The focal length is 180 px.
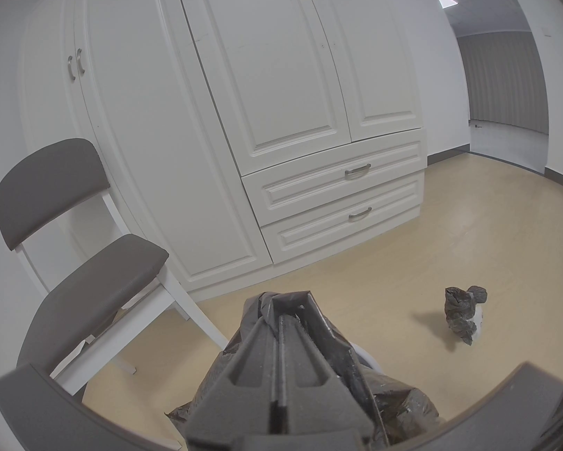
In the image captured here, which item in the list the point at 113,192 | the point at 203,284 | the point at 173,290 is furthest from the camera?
the point at 203,284

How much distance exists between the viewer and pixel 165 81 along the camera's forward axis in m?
0.367

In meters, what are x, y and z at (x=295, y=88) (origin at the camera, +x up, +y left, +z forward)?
(0.412, -0.044, 0.463)

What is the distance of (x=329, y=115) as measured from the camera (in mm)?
520

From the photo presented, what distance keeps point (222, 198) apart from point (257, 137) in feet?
0.715

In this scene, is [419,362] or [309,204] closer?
[419,362]

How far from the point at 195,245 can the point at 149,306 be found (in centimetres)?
38.4

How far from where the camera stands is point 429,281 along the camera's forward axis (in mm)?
507

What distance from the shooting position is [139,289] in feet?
0.701

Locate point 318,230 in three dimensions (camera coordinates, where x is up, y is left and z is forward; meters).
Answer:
(-0.021, -0.145, 0.698)

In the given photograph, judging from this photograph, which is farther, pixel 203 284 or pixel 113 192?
pixel 203 284

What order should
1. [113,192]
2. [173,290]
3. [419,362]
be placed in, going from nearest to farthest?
1. [173,290]
2. [419,362]
3. [113,192]

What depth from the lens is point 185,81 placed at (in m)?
0.384

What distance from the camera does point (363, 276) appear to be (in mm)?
636

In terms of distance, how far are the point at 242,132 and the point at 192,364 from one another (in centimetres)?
76.8

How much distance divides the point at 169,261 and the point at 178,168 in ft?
1.164

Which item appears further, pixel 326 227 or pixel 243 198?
pixel 326 227

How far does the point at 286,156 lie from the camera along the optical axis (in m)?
0.546

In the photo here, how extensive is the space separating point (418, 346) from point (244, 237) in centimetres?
64.1

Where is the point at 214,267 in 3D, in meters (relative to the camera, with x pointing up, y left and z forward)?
(-0.162, 0.261, 0.667)

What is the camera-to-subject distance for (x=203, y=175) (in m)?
0.516

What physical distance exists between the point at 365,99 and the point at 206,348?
1.030m

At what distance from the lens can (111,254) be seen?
32.4cm
